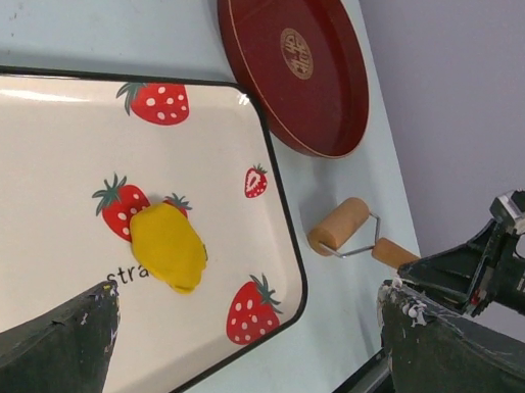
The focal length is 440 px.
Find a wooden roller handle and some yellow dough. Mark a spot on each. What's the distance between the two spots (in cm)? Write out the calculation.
Wooden roller handle: pixel (387, 252), depth ~ 59.8 cm
Yellow dough: pixel (168, 248), depth ~ 37.8 cm
Difference across the image ~ 25.7 cm
Depth difference = 59.8 - 37.8 = 22.0 cm
Total distance = sqrt(difference across the image**2 + depth difference**2) = sqrt(25.7**2 + 22.0**2) = 33.8 cm
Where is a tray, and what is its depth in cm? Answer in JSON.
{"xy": [36, 138], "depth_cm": 31.8}
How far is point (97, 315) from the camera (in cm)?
12.7
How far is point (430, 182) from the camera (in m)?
0.833
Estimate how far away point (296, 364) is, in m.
0.496
